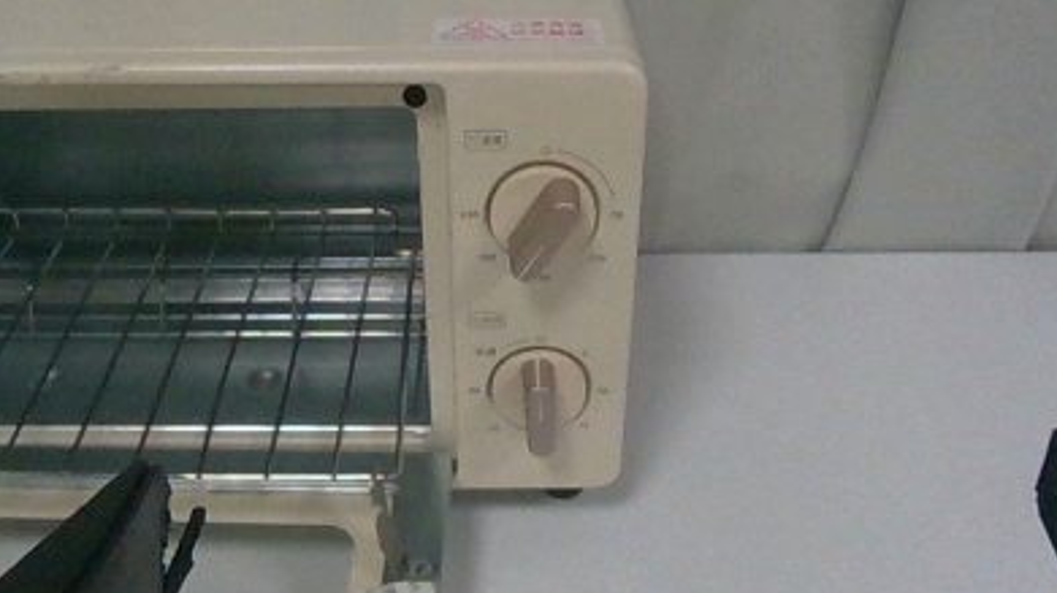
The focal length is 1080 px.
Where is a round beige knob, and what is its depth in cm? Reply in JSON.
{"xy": [543, 212], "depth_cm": 34.6}
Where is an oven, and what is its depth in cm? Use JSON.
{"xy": [6, 201], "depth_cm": 53.8}
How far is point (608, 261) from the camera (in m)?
0.36
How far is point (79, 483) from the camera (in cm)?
41.7
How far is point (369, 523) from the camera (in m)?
0.40
